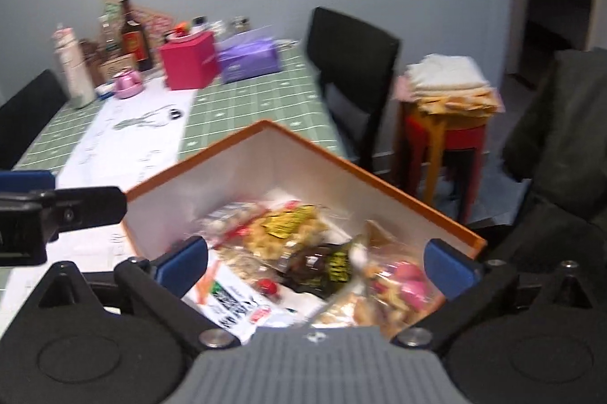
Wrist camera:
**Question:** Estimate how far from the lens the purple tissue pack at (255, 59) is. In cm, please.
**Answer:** 78.2

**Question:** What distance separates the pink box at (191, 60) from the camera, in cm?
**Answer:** 75.0

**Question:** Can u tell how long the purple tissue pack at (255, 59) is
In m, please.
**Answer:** 0.143

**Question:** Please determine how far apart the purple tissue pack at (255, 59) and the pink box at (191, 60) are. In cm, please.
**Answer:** 15.9

